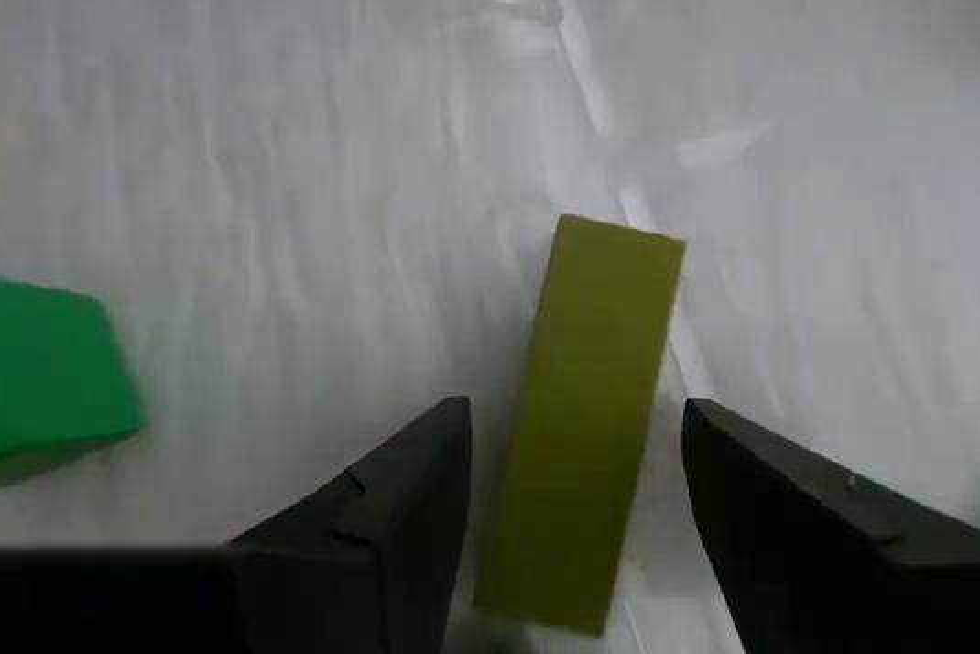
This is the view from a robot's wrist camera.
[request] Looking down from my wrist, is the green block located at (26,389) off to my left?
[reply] Yes
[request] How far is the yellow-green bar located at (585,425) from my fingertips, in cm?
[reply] 0.2 centimetres
